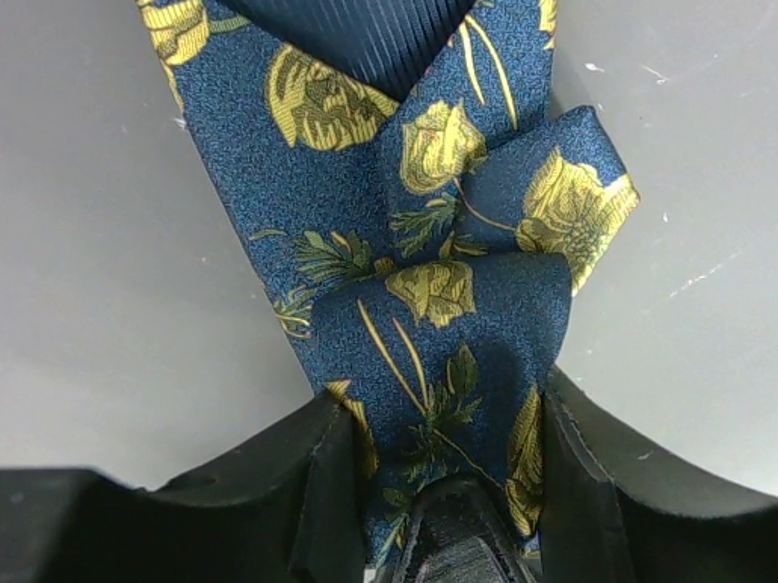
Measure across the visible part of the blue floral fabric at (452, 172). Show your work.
Actual span ≈ 7.3 cm
Edges: (251, 259), (592, 112)
Span in the image = √((592 - 251)² + (259 - 112)²) = 371 px
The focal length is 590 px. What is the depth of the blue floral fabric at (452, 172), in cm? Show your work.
Depth = focal length · actual span / span in the image = 590 · 7.3 / 371 = 11.6 cm
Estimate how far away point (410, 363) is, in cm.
11.1
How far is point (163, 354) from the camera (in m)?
0.152
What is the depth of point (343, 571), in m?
0.090
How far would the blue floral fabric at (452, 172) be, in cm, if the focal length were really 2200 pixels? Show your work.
Depth = focal length · actual span / span in the image = 2200 · 7.3 / 371 = 43.3 cm
